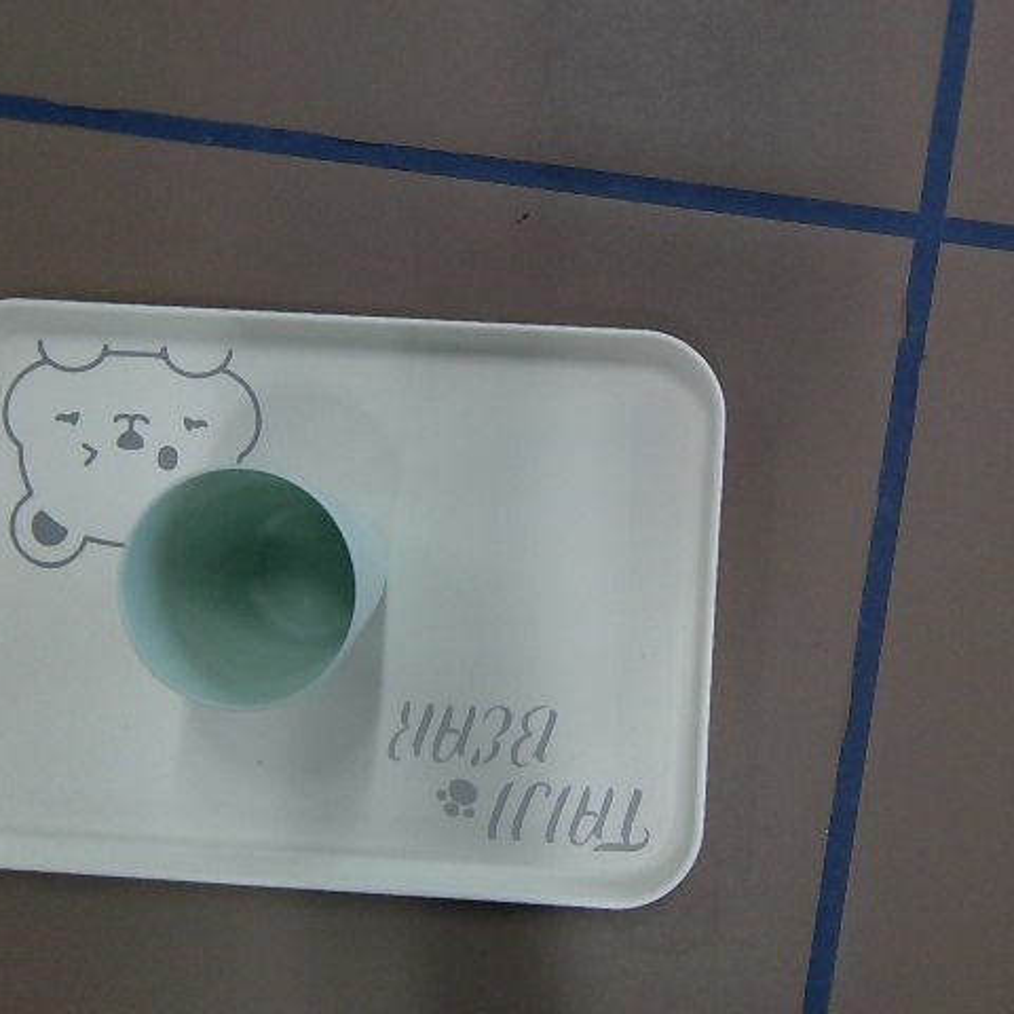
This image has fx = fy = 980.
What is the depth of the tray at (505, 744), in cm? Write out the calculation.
True size ≈ 22.2 cm
Edges: (304, 885), (333, 317)
Size in the image = √((333 − 304)² + (885 − 317)²) = 569 px
Distance from the camera = focal length × true size ÷ size in the image = 980 × 22.2 ÷ 569 = 38.2 cm
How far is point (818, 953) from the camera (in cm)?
38.3
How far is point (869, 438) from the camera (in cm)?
38.2
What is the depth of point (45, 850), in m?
0.382
